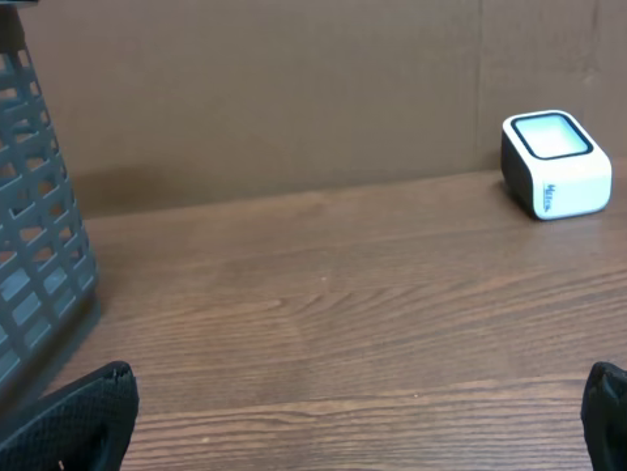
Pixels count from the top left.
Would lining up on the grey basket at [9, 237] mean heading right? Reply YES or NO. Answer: NO.
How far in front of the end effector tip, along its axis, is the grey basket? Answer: Around 194 mm.
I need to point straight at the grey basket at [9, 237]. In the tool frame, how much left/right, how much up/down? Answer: Left: 242 mm, then down: 59 mm.
